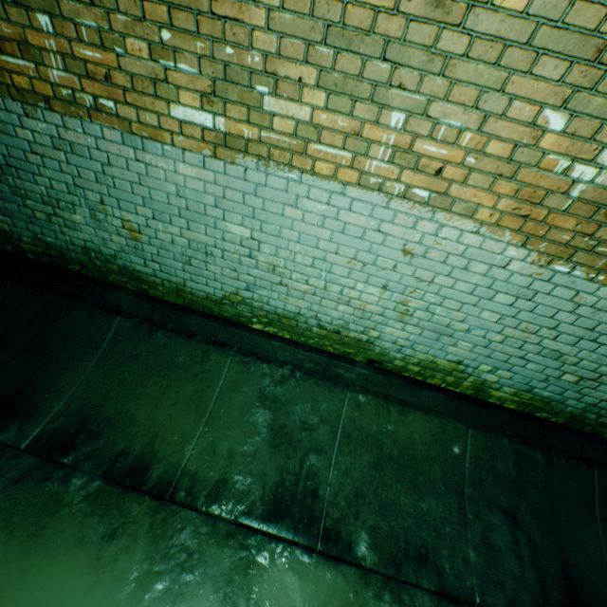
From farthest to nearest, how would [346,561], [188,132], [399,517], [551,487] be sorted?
[551,487] > [399,517] > [346,561] > [188,132]

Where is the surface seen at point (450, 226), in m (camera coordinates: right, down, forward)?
(0.99, -0.52, 2.06)

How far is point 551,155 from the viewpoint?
1.67 meters

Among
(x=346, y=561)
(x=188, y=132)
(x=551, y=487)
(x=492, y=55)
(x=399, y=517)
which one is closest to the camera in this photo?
(x=492, y=55)

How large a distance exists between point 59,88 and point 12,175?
1.09 metres

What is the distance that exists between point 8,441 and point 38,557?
0.93 m

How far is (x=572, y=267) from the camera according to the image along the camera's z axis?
6.72 feet

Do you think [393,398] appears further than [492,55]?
Yes

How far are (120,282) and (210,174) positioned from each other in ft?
5.63

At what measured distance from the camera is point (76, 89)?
205 cm

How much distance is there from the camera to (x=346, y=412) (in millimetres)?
3016

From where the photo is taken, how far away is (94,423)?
269cm

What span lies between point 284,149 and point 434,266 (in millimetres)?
1362

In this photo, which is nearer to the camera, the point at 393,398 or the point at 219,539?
the point at 219,539

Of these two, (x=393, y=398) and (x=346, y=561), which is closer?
(x=346, y=561)

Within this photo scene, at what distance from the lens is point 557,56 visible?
1.39 metres

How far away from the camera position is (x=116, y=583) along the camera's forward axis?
6.85ft

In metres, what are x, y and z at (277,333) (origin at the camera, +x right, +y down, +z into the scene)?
(-0.27, 0.31, 3.12)

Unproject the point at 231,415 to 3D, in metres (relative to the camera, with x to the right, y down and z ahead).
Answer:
(-0.69, 1.08, 2.91)

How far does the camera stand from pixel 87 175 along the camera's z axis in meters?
2.47

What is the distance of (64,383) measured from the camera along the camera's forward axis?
2863mm

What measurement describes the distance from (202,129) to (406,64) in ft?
4.24

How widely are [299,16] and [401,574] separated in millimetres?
3704
